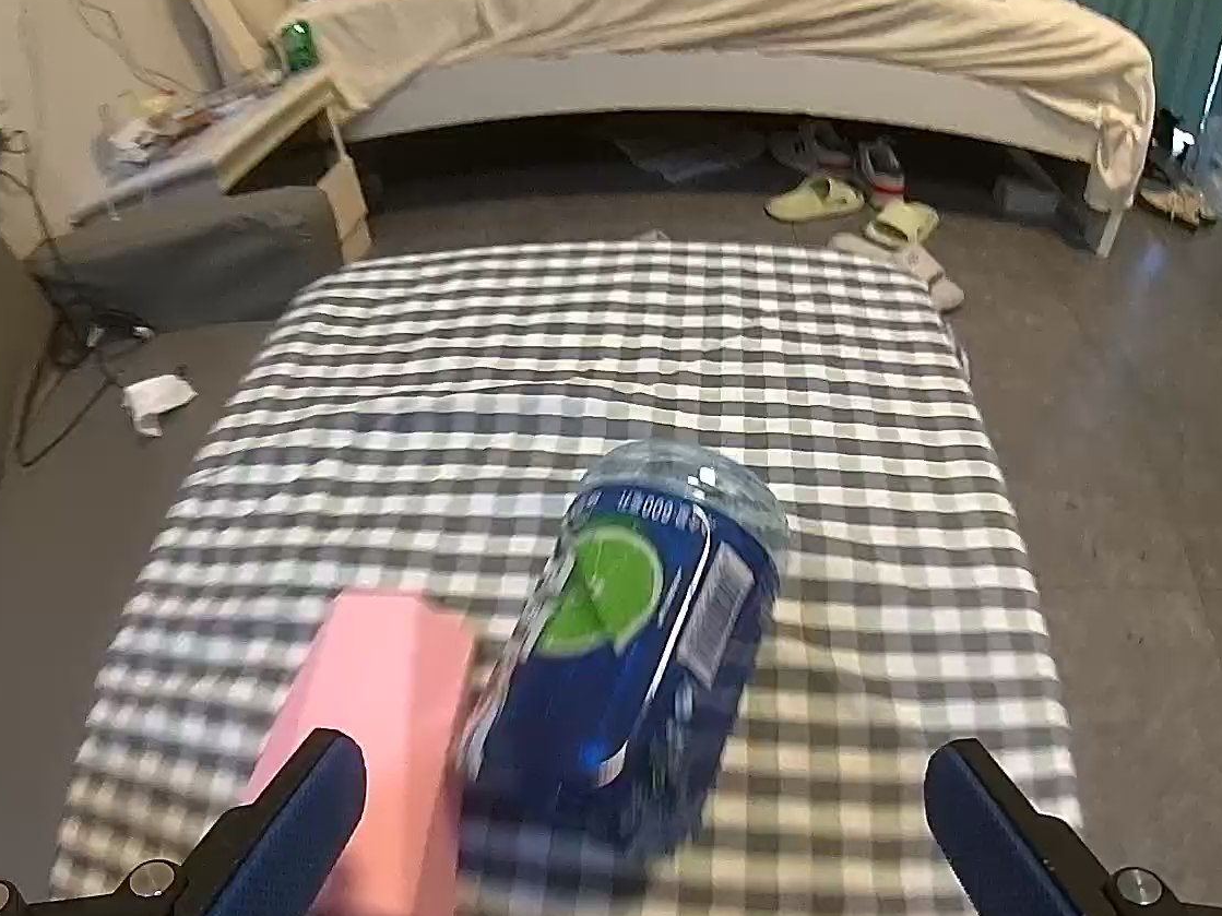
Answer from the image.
Q1. Does the cup near (638,650) fit in 0.15 metres of space side to side?
A1. Yes

Q2. which one closer to camera, the checked tablecloth near (649,334) or the cup near (638,650)?
A2. cup

